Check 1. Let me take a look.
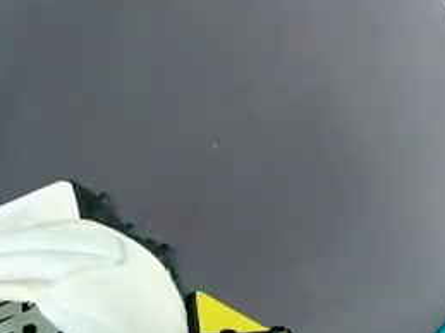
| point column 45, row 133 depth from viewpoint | 24.3 centimeters |
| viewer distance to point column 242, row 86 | 30.6 centimeters |
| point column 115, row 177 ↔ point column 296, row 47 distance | 20.9 centimeters |
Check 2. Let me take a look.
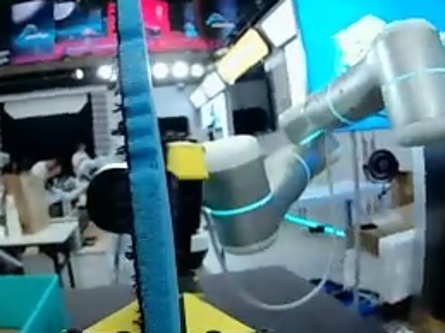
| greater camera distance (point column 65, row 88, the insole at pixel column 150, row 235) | Point column 65, row 88 |
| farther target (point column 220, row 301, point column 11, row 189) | Point column 11, row 189 |
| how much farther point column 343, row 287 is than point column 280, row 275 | 127.2 centimeters |
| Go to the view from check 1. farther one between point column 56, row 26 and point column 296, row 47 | Point column 296, row 47 |
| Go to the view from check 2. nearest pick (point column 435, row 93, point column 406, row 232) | Point column 435, row 93 |
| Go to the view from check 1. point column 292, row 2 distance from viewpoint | 34.3 centimeters |
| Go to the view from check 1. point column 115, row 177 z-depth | 25.8 centimeters |
